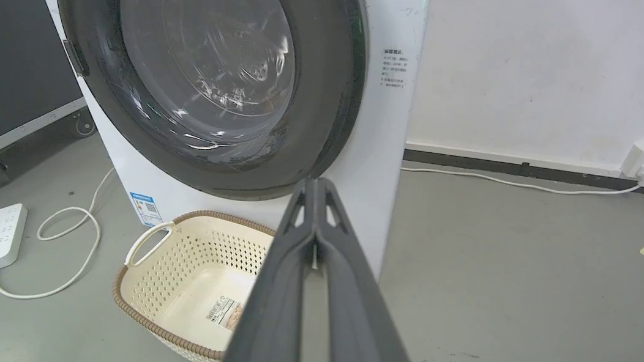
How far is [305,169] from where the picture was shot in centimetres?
45.8

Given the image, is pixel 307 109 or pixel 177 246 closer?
pixel 307 109

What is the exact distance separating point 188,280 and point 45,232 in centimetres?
49.7

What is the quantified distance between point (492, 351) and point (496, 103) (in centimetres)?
65.2

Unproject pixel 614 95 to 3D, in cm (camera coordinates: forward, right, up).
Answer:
(78.1, 76.2, 22.2)

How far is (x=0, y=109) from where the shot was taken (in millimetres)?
886

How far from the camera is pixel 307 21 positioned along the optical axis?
36.6 cm

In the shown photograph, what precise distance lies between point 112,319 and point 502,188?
1073 millimetres

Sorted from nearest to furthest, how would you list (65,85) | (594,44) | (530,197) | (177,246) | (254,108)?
1. (254,108)
2. (177,246)
3. (594,44)
4. (530,197)
5. (65,85)

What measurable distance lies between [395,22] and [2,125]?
48.38 inches

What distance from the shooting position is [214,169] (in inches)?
20.34

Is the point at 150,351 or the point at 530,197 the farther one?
the point at 530,197

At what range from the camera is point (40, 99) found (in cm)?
100.5

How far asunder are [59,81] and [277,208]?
3.591 ft

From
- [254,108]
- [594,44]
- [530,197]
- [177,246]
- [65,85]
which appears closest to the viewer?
[254,108]

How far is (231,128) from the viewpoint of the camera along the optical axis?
54.1 cm

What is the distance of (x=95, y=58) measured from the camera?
0.492 meters

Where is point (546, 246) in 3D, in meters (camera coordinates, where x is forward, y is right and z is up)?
(0.744, 0.559, -0.164)

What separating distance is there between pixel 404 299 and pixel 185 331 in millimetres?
460

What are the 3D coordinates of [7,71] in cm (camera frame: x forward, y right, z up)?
(89.3, -100.1, 35.1)

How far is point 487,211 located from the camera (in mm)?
843

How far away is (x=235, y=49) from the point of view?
18.69 inches

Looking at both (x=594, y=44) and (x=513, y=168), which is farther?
(x=513, y=168)
